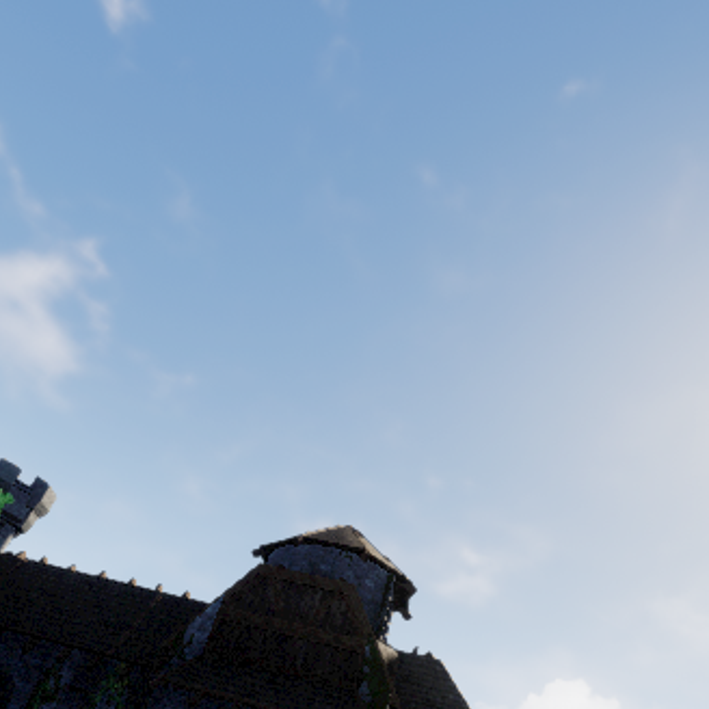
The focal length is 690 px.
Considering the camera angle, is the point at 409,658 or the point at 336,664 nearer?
the point at 336,664

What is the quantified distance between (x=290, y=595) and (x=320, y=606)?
0.99m

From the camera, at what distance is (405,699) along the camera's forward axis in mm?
20886

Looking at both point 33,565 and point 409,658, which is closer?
point 409,658

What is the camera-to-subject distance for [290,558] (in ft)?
81.1

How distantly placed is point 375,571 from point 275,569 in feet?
17.4

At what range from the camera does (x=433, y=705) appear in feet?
68.2

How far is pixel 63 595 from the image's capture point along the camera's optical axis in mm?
23850

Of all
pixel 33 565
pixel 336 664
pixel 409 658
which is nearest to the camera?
pixel 336 664

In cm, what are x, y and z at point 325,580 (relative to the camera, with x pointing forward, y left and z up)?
(2026, 92, -706)

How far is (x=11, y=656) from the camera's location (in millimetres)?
21623

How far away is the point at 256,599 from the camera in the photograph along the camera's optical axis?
65.4 feet

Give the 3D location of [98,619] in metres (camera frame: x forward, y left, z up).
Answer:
(22.80, 9.01, -9.52)

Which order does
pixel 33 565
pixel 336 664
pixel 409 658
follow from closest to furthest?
pixel 336 664, pixel 409 658, pixel 33 565

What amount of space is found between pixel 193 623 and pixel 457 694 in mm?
8828

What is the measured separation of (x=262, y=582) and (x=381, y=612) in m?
5.65

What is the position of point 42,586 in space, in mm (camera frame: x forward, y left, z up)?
(24199, 11659, -8898)

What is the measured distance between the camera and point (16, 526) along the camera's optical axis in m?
40.5

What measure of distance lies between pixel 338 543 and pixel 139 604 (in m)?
7.61

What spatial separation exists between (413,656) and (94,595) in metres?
11.8

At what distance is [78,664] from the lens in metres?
21.4

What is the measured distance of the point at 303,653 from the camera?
740 inches
